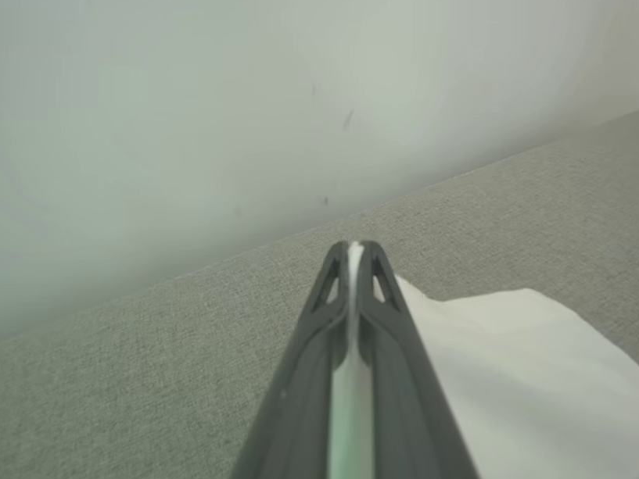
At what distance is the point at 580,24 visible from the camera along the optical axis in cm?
41.4

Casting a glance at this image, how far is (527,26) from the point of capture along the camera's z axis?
0.38 m

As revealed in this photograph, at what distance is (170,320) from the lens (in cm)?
21.3

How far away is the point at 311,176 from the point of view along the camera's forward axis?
1.249ft

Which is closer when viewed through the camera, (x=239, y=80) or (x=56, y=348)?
(x=56, y=348)

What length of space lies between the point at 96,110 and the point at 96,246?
0.377 feet

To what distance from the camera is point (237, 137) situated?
32.4cm

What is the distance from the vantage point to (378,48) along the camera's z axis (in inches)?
13.00

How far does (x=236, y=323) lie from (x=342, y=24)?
249 mm

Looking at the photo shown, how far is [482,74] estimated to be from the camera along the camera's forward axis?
39.6cm

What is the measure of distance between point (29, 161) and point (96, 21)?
0.347 feet

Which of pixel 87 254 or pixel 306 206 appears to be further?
pixel 306 206

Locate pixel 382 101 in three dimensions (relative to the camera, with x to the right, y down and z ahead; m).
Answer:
(0.063, -0.135, 0.364)

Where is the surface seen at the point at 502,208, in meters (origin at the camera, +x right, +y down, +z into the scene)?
(0.139, -0.024, 0.275)

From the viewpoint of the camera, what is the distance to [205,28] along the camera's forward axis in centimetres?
26.7

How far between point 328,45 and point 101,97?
0.572 feet

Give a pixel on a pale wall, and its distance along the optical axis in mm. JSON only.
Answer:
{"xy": [161, 63], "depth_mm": 269}

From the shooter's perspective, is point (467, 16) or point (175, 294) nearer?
point (175, 294)
